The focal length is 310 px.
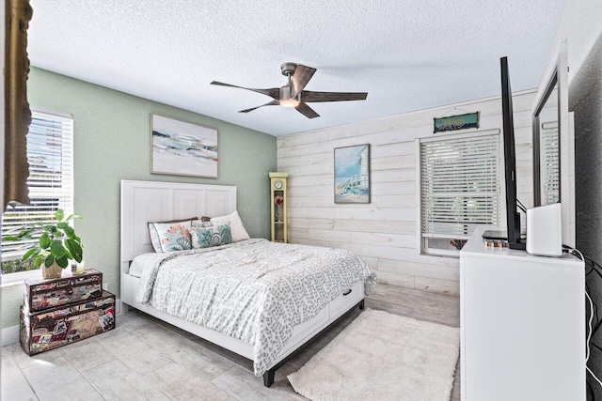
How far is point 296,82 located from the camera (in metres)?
2.49

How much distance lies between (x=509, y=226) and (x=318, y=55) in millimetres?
1923

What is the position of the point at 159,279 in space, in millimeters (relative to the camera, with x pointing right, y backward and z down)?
(-1254, -2773, 700)

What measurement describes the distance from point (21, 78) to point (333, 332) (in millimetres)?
2811

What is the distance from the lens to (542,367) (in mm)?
1237

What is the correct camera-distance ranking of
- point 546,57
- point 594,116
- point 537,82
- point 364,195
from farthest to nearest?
1. point 364,195
2. point 537,82
3. point 546,57
4. point 594,116

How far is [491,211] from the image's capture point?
11.7ft

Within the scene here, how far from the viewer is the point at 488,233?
7.47 feet

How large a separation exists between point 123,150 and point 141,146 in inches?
8.1

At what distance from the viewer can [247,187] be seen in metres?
4.89

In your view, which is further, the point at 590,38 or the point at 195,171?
the point at 195,171

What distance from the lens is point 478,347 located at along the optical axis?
1.35 metres

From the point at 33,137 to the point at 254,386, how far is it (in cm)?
282

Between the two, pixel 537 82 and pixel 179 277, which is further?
pixel 537 82

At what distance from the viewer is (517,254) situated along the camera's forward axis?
1326mm

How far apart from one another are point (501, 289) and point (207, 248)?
9.30ft

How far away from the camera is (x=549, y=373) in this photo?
123 centimetres

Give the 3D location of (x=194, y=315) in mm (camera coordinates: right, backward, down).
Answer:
(-830, -2434, 892)

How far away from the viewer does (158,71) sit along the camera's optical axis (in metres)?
2.88

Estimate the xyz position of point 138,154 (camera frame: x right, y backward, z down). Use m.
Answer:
(-1.81, -3.49, -0.51)

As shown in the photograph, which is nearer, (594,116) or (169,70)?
(594,116)

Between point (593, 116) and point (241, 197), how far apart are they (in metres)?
4.04

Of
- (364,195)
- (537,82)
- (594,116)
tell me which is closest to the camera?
(594,116)
